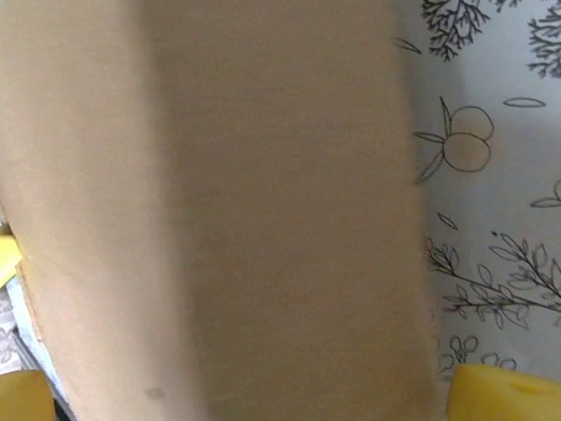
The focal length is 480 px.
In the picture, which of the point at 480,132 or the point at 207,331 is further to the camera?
the point at 480,132

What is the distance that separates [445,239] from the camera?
12.2cm

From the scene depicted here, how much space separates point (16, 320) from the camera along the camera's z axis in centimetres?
79.2

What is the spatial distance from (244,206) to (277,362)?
2.8cm

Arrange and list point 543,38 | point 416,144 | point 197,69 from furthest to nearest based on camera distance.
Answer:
1. point 416,144
2. point 543,38
3. point 197,69

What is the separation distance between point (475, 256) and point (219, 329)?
6.8 centimetres

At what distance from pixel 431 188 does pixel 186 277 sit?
7.0 cm

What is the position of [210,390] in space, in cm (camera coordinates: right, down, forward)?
(-1.2, 3.1, 8.1)

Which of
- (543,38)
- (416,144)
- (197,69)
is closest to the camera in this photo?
(197,69)

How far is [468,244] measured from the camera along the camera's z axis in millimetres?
117

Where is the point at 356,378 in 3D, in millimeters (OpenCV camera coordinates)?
(14, 32, 92)

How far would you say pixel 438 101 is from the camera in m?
0.11

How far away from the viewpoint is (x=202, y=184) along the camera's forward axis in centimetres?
7.5

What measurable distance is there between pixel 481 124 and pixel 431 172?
0.02 metres

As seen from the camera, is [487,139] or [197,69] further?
[487,139]

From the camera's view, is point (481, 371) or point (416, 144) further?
point (416, 144)

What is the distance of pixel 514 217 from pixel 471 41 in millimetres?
39

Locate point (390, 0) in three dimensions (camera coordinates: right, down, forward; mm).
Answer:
(26, -50, 115)

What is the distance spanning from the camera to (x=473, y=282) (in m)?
0.12

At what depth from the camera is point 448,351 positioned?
0.13 meters

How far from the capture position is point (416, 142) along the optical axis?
12.0 centimetres

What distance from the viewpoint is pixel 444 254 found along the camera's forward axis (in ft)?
0.40
